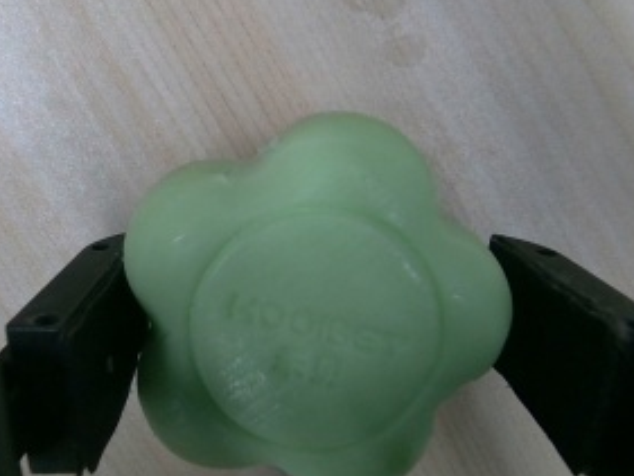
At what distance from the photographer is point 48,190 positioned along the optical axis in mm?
98

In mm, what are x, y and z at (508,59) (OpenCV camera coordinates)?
(39, -37, 104)

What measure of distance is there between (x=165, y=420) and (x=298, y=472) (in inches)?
0.80

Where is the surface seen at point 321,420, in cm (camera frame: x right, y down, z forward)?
(0.0, 2.3, 6.4)

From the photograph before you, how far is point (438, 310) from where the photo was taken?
2.47 inches

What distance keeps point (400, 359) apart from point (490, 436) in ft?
0.234

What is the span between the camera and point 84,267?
0.072m

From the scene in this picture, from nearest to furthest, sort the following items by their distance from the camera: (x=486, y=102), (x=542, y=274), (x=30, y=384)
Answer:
(x=30, y=384) → (x=542, y=274) → (x=486, y=102)

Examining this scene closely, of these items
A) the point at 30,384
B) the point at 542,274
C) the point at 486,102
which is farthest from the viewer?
the point at 486,102

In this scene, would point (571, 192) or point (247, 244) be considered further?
point (571, 192)

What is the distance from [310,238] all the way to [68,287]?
0.036 meters

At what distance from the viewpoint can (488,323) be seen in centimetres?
6.5

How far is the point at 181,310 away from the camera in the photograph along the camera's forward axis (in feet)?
0.206

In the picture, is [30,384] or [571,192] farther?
[571,192]

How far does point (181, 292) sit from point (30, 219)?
58 millimetres

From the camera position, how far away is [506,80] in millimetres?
105

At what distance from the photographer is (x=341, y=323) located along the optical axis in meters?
0.061

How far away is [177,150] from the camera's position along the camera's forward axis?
100 mm

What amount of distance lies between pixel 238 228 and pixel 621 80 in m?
0.092

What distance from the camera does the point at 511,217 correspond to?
110 mm

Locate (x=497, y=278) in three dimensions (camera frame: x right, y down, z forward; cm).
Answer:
(2.3, 0.5, 6.7)

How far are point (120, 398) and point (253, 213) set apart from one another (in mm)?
38
